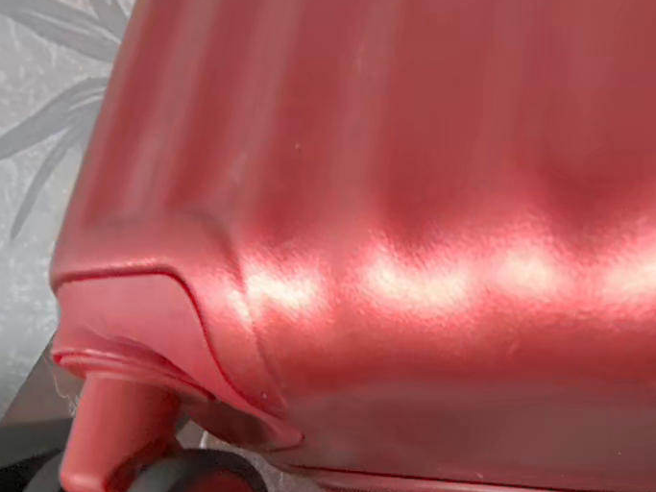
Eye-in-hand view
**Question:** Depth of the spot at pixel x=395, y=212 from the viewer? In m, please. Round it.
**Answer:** 0.12 meters.

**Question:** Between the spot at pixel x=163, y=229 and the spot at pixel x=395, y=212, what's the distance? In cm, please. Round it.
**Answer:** 6 centimeters.

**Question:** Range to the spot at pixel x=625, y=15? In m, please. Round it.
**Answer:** 0.11 meters.

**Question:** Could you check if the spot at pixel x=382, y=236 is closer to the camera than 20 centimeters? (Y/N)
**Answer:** Y.

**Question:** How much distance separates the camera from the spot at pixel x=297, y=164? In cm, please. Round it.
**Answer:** 14 centimeters.

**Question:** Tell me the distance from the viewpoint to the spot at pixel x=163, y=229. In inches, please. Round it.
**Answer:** 6 inches.

